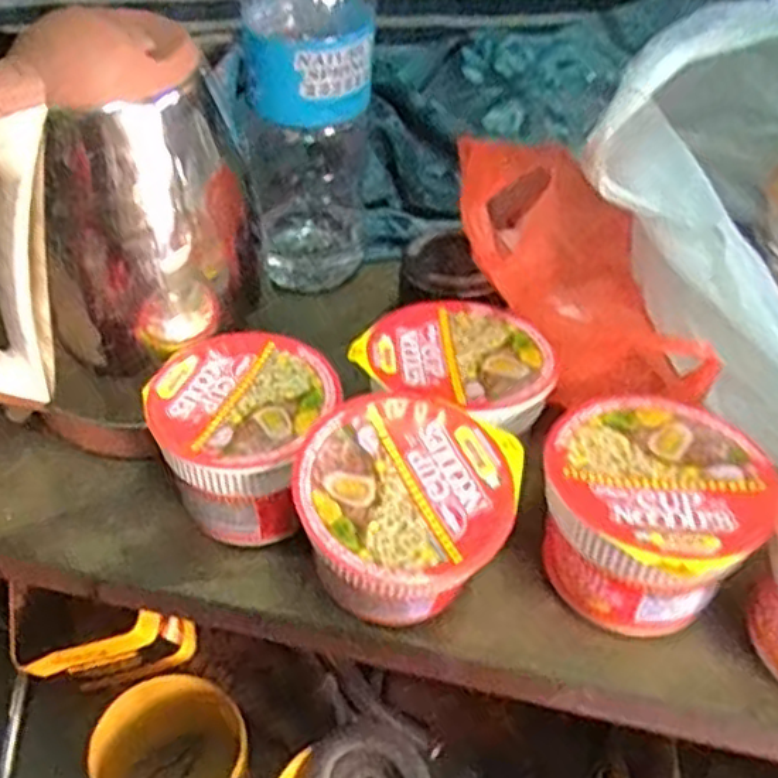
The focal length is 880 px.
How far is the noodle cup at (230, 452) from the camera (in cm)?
44.9
